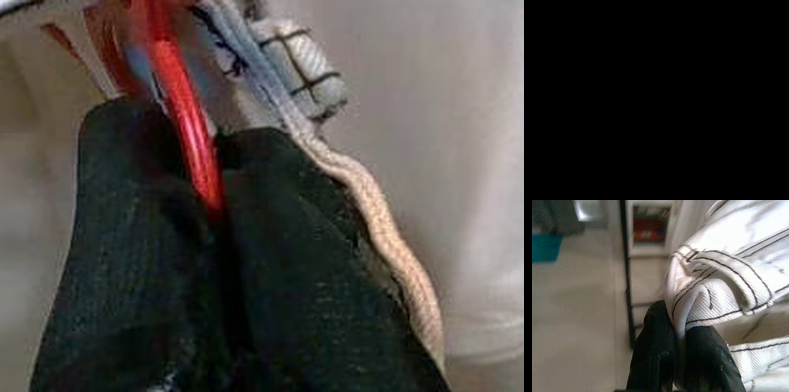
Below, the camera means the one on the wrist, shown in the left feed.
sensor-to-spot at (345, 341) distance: 0.064 meters.
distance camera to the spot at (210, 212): 0.075 meters.
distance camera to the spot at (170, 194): 0.074 meters.
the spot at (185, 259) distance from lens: 0.067 meters.
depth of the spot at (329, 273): 0.068 meters.
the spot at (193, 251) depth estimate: 0.068 meters.
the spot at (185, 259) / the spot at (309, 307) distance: 0.011 meters.
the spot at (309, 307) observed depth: 0.065 meters.
